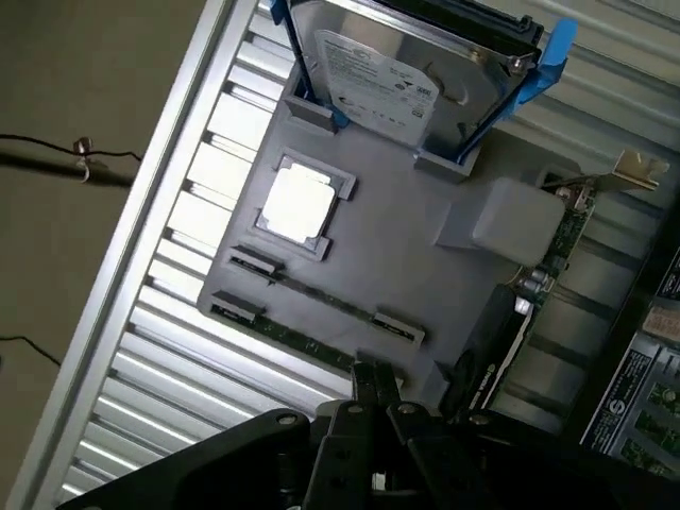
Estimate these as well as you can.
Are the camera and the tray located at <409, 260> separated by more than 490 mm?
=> No
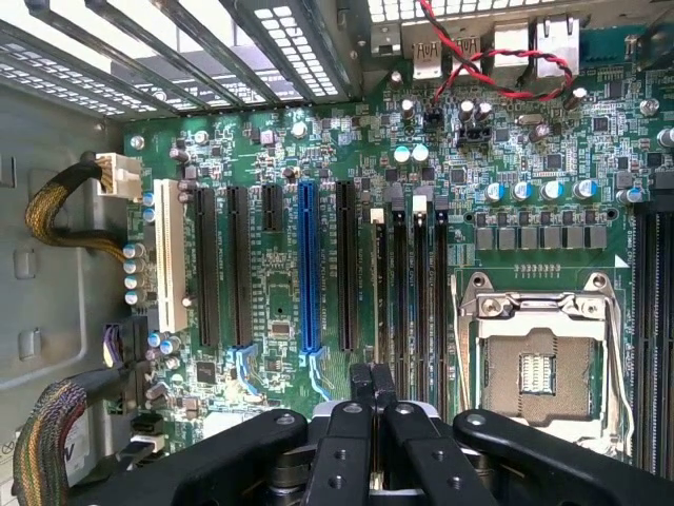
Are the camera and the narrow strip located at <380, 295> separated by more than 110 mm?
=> Yes
